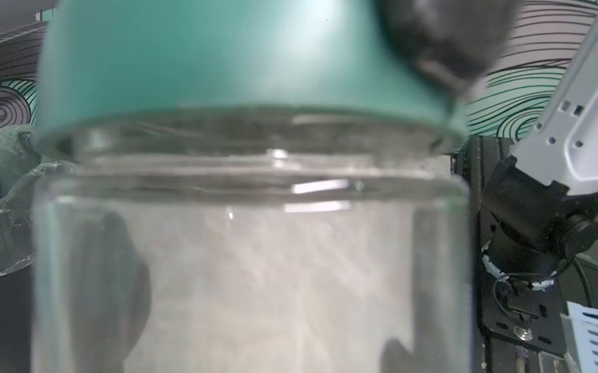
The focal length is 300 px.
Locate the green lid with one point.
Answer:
[239, 33]

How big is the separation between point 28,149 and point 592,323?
631 millimetres

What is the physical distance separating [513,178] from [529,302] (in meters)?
0.141

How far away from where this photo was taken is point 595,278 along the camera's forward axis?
423 mm

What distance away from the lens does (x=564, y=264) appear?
0.395 metres

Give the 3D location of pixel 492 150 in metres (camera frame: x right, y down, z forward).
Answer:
(0.344, -0.063, 0.626)

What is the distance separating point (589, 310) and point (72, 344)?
0.501m

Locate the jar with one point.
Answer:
(248, 266)

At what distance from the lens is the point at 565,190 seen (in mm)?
321

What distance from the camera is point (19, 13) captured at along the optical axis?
354 mm

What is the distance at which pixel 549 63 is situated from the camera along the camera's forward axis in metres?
0.590

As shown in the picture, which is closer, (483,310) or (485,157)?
(483,310)

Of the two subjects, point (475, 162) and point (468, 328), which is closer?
point (468, 328)

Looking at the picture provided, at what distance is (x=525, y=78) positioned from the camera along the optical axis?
608 mm

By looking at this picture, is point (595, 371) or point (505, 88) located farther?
point (505, 88)

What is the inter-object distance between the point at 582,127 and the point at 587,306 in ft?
0.696

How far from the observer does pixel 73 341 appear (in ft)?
0.176

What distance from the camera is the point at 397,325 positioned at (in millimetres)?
71

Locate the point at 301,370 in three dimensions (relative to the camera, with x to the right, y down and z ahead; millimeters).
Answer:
(0, 36, 65)
